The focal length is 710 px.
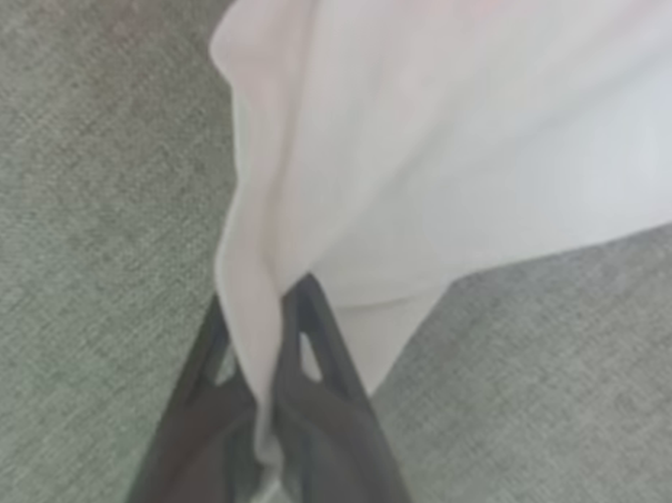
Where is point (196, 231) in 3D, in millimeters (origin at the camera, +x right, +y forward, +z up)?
(-26, 131, 4)

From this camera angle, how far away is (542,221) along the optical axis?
0.133m

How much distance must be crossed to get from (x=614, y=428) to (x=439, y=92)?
77 millimetres

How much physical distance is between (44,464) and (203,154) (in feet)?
0.223

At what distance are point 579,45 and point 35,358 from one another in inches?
4.44

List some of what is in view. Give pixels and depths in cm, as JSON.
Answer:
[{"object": "white sleeve", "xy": [534, 29], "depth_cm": 11.8}]

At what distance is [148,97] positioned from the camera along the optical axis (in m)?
0.126

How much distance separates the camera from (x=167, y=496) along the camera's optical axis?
6.5 cm

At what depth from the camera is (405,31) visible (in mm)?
117

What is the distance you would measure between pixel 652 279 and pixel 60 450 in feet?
0.390

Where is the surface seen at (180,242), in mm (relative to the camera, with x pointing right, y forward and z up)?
(-29, 131, 2)

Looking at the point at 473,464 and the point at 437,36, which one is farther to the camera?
the point at 473,464

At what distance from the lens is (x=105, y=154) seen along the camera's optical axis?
0.418 ft

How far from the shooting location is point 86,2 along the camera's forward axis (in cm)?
12.3

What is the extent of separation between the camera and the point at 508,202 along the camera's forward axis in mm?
130

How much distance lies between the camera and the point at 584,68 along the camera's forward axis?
4.78 inches

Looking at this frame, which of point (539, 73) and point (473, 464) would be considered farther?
point (473, 464)
